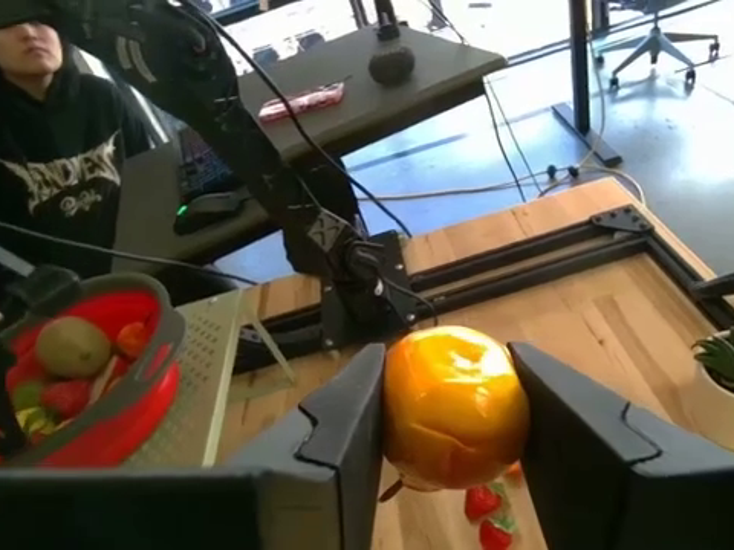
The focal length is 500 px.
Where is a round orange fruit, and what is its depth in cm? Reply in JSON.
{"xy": [456, 401], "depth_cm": 8.5}
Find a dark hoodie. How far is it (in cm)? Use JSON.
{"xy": [37, 145], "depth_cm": 118.8}
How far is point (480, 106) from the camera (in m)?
3.226
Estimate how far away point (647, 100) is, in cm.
274.6
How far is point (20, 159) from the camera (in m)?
1.172
